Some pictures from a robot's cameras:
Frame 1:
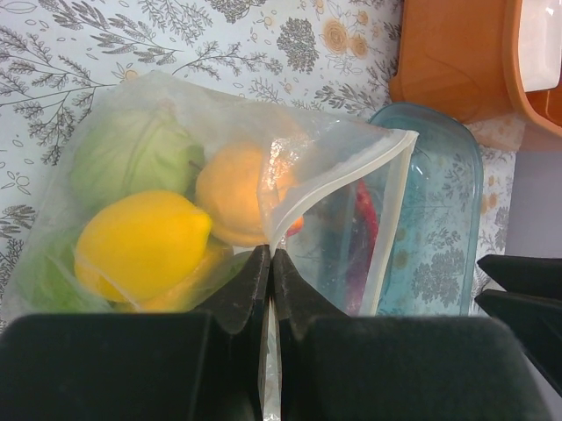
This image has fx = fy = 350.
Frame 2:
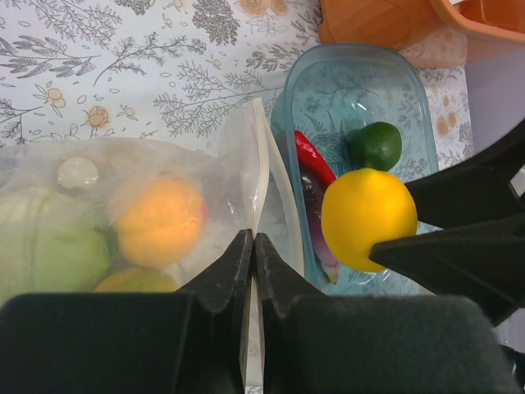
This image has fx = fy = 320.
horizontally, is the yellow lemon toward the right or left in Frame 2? right
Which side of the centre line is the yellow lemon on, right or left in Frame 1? left
